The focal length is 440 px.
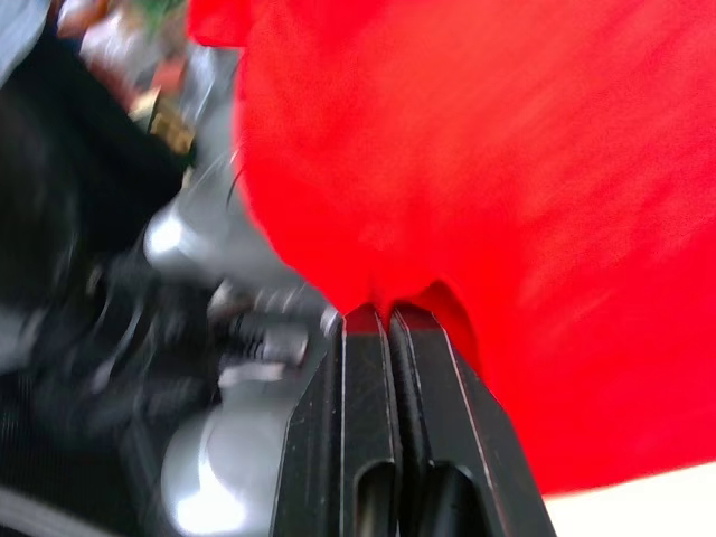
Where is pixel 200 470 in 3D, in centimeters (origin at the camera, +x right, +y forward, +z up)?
(-10.1, 28.2, -13.2)

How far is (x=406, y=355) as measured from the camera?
0.235 ft

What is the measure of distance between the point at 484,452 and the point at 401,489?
12 millimetres

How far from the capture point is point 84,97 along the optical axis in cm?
87.8

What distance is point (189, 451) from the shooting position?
29.3 centimetres

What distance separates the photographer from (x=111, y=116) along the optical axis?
0.915 m

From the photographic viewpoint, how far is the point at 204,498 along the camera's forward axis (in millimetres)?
276

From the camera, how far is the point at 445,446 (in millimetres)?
58

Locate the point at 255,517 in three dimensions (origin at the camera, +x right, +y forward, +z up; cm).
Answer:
(-6.3, 27.2, -15.6)

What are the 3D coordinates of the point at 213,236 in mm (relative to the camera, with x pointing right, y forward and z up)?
(-127, 388, 27)

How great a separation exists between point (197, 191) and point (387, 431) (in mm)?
390

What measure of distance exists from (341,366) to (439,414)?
0.017 m

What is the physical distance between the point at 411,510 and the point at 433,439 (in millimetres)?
11

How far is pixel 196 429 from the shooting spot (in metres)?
0.304

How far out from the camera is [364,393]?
2.55 inches

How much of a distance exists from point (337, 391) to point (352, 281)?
0.037m

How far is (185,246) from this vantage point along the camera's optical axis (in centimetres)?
37.7

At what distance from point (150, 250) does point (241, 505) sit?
0.227m
